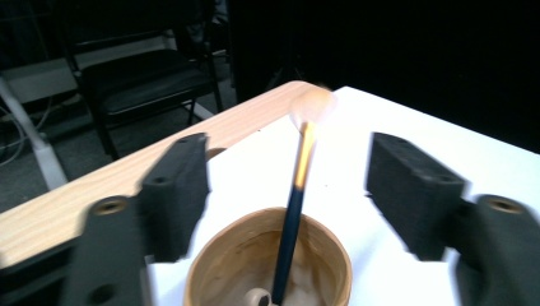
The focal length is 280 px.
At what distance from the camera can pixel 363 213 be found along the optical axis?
0.810 ft

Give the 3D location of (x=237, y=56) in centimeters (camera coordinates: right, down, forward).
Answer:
(-15.1, -44.9, 128.6)

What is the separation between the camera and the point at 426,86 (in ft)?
2.44

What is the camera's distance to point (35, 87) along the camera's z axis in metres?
1.17

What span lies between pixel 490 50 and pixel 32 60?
5.775 feet

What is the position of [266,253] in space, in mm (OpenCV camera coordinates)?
(-2, 59, 162)

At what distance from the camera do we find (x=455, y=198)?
0.07 metres

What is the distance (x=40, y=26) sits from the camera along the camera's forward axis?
1247mm

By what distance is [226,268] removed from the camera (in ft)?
0.48

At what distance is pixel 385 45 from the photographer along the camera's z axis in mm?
789

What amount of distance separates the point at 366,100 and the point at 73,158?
54.05 inches

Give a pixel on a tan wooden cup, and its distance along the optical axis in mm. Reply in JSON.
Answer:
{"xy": [268, 268], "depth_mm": 162}

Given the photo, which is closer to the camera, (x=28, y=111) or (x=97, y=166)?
(x=97, y=166)

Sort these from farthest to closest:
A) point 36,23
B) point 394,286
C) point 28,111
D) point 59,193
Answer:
point 28,111, point 36,23, point 59,193, point 394,286

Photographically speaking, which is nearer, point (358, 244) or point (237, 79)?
point (358, 244)

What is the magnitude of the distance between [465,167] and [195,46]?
1477 millimetres

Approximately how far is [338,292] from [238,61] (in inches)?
50.59

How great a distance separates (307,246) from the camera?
152 millimetres

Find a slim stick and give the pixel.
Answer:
[293, 196]
